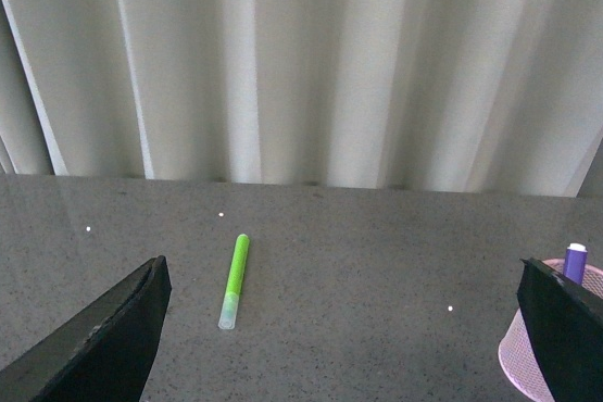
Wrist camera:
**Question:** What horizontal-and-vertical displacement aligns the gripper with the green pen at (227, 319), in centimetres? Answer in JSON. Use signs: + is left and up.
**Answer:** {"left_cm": 8.2, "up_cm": -26.5}

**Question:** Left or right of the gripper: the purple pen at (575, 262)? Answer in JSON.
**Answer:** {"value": "right"}

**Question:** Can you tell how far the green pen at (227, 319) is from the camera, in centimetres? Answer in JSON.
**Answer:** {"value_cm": 43.3}

